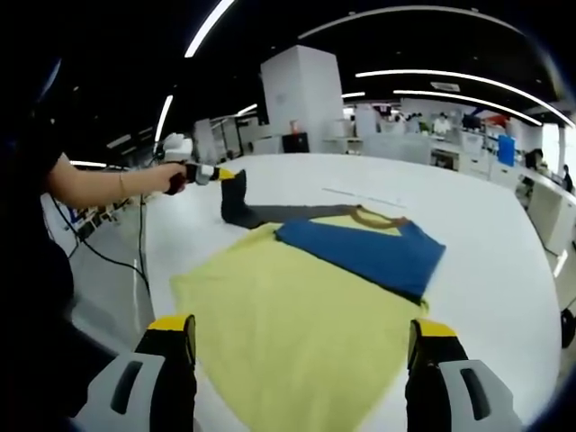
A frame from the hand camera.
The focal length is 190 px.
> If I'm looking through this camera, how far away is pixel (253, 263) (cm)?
About 32.7 centimeters.
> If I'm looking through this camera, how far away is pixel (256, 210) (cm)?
About 53.4 centimeters.
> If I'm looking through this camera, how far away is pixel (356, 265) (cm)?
About 28.2 centimeters.
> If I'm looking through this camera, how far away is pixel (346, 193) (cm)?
About 55.4 centimeters.
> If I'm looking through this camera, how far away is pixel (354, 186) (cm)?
About 59.8 centimeters.
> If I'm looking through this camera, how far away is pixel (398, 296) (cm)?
About 21.7 centimeters.
